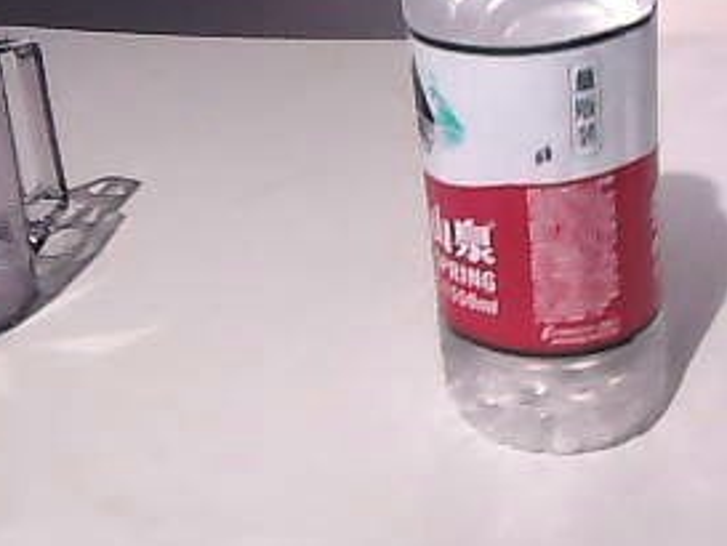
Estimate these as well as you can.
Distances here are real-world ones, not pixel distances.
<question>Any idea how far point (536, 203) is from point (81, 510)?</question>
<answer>I'd say 0.164 m.</answer>
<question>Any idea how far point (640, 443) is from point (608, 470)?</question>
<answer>I'd say 0.016 m.</answer>
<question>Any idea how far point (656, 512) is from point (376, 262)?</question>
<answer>I'd say 0.171 m.</answer>
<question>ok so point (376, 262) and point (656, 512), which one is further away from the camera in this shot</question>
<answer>Point (376, 262) is farther.</answer>
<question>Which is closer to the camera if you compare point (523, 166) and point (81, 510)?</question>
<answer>Point (523, 166).</answer>
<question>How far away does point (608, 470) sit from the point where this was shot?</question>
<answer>Maybe 0.357 m.</answer>
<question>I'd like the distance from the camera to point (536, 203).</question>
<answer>Maybe 0.320 m.</answer>
